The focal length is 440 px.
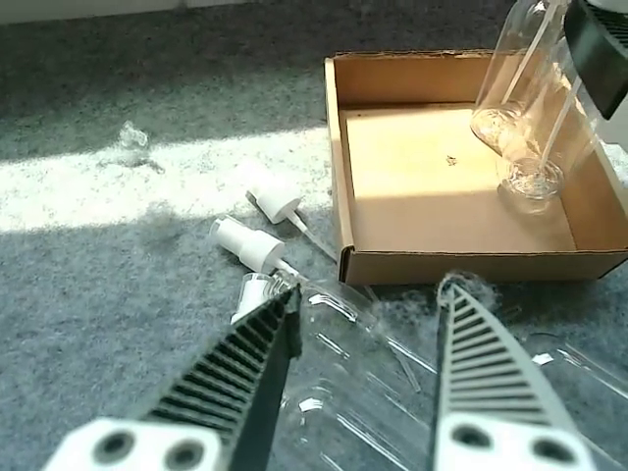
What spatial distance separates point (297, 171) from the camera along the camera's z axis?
29.9cm

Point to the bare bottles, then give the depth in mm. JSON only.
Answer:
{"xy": [343, 393], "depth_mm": 224}

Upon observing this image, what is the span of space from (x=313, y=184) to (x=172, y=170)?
0.096m

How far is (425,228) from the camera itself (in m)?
0.272

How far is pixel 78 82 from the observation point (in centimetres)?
34.5

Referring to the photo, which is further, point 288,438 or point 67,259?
point 67,259

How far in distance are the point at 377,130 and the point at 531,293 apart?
0.146m

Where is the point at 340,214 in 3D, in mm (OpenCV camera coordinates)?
(14, -10, 227)

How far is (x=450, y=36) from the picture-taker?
0.373 meters

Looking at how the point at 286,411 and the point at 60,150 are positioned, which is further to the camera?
the point at 60,150

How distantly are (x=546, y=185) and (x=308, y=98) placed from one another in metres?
0.176

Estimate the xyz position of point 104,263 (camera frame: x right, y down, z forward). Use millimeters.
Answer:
(-124, 17, 264)

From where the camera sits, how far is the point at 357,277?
0.794 feet

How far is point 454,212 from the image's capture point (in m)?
0.279

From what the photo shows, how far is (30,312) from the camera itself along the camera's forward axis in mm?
248

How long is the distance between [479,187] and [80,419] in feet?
0.862

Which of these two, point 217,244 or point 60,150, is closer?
point 217,244

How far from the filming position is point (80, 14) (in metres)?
0.387
